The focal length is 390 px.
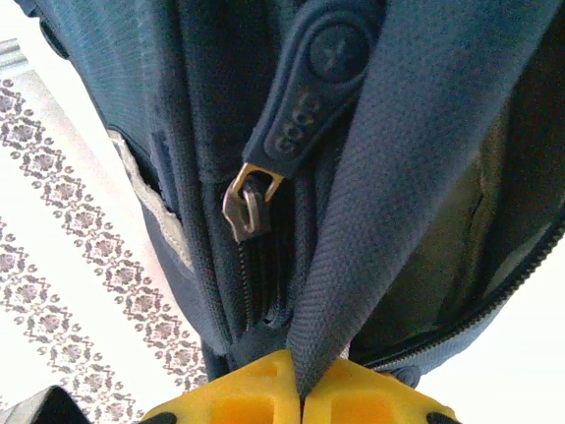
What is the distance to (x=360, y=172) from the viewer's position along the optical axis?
2.37 inches

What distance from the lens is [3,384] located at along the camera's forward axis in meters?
0.58

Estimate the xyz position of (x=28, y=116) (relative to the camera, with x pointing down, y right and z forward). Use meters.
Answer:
(-0.165, -0.442, 0.686)

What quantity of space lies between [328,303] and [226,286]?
0.107 feet

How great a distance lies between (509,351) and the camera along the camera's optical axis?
0.18m

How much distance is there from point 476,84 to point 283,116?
0.03 meters

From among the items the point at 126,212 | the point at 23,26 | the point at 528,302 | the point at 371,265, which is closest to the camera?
the point at 371,265

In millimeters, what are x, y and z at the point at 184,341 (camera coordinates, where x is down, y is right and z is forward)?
(234, -177, 693)

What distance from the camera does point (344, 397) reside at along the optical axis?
67mm

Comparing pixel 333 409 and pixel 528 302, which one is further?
pixel 528 302

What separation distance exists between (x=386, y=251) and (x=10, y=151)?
2.530ft

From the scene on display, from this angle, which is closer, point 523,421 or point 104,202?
point 523,421

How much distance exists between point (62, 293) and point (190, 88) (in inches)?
26.73

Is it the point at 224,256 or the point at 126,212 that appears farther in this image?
the point at 126,212

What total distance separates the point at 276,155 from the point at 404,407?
0.05 meters

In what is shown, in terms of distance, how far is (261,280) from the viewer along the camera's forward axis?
9.2 centimetres

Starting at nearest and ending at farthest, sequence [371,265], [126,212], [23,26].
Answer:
[371,265]
[23,26]
[126,212]

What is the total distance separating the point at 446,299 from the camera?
104 millimetres

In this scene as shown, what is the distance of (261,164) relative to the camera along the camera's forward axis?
7.6 centimetres

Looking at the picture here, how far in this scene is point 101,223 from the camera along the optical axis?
0.69m

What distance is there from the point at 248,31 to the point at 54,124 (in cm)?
75.3

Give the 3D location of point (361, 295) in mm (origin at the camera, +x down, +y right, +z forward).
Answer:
(15, 14, 66)

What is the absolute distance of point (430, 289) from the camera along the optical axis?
0.10 m
